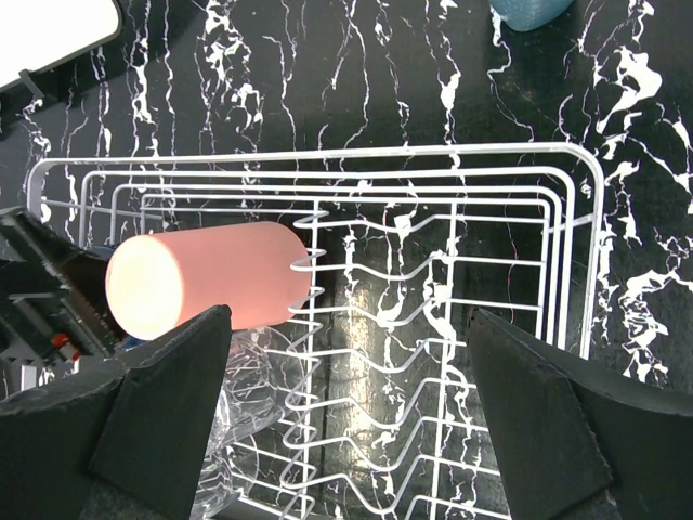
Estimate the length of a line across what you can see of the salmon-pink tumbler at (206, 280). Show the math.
True size ≈ 12.0 cm
Opposite edges: (106, 292), (291, 270)
Apparent size = √((291 − 106)² + (292 − 270)²) = 186 px
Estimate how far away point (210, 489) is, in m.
0.332
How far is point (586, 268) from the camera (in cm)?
29.4
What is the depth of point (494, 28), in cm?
31.6
